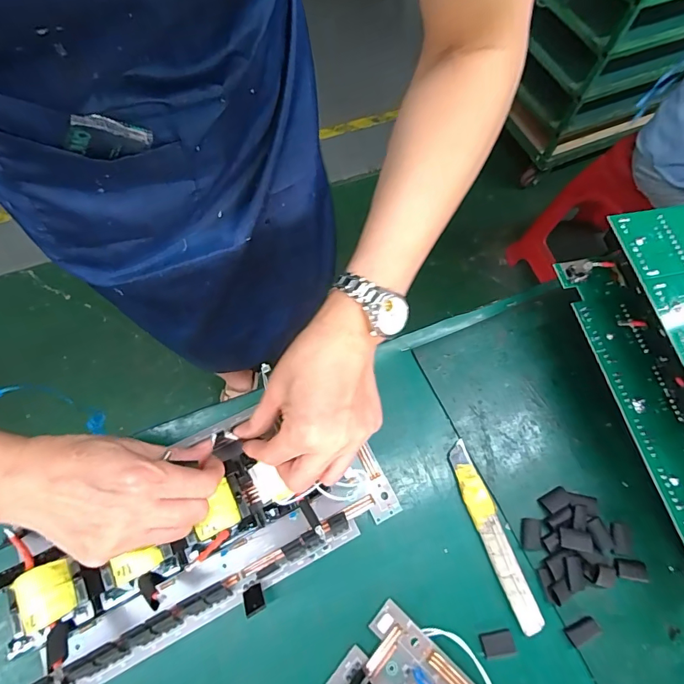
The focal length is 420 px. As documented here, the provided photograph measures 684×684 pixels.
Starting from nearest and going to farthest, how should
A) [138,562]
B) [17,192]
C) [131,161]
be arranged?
[138,562]
[131,161]
[17,192]

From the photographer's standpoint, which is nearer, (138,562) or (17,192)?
(138,562)

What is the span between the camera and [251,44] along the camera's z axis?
334mm

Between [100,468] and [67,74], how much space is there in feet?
0.802

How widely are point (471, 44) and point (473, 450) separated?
313 mm

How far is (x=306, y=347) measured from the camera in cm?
28.7

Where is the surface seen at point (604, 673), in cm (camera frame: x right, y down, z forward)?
(20.3, 25.7, 32.7)

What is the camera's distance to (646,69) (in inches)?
49.12

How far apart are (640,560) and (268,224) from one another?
53.5 centimetres

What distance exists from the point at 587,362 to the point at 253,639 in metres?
0.395

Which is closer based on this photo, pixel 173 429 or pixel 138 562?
pixel 138 562

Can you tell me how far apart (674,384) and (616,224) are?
14.5 centimetres

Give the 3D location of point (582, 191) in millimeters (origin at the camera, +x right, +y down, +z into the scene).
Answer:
(625, -392, 1101)

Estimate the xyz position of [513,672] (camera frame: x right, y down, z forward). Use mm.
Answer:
(132, 255, 326)

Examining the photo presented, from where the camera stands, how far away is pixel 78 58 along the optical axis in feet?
0.826

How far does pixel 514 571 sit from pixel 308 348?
25.4cm

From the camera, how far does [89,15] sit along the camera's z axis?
20.9 cm

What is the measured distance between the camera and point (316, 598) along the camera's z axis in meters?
0.343

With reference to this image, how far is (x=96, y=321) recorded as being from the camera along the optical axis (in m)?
1.276

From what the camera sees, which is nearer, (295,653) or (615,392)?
(295,653)

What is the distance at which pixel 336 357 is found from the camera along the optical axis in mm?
283

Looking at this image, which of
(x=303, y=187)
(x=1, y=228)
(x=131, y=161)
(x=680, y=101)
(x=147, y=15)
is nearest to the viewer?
(x=147, y=15)

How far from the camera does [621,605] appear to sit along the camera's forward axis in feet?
1.141
